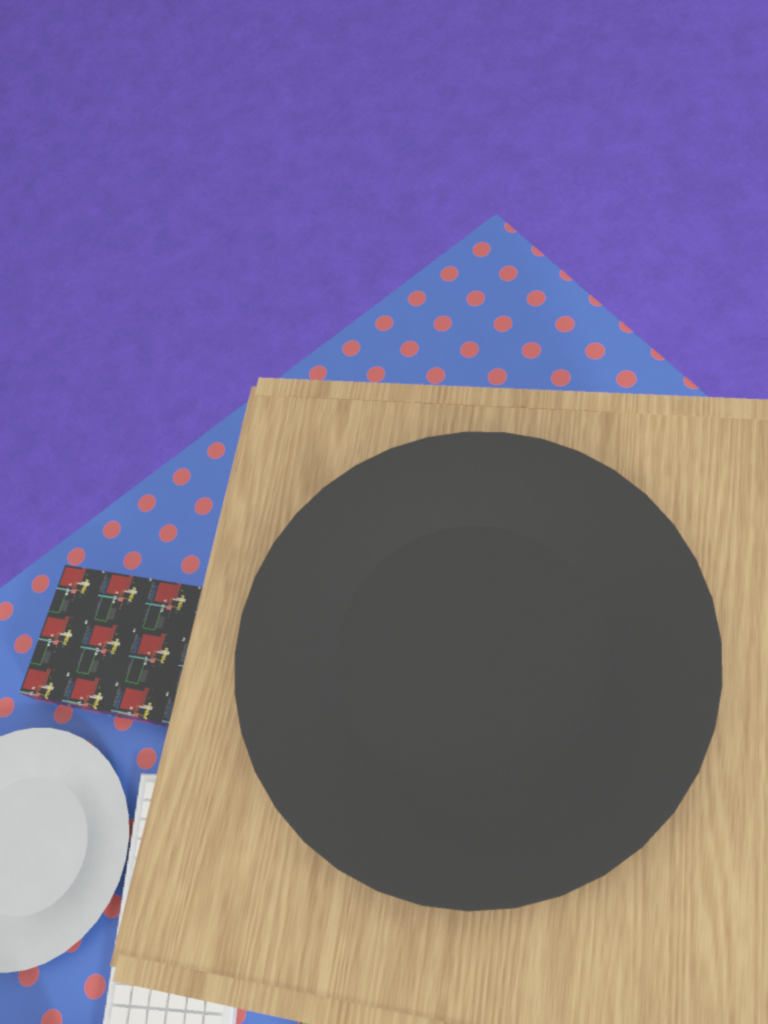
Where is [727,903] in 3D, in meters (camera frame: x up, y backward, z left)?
(-0.182, -0.439, -0.159)

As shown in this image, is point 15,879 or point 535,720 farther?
point 15,879

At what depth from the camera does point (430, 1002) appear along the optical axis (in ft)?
1.467

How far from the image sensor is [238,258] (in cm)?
241.7

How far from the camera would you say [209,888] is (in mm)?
488

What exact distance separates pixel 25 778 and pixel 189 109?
2175 millimetres

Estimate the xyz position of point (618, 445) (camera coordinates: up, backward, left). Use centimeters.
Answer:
(3.8, -54.1, -13.4)

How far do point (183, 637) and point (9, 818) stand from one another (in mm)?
268

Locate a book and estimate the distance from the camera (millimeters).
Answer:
[113,645], 1041 millimeters

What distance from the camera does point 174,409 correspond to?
2270mm

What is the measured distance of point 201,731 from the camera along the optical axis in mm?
522

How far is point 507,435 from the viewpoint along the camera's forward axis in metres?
0.540

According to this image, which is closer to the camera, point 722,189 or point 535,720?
point 535,720

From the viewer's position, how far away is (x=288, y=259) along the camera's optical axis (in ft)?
7.822

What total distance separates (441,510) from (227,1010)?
0.615 meters

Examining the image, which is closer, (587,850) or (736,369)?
(587,850)

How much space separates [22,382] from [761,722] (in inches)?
89.02

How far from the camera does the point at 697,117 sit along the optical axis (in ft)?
7.580
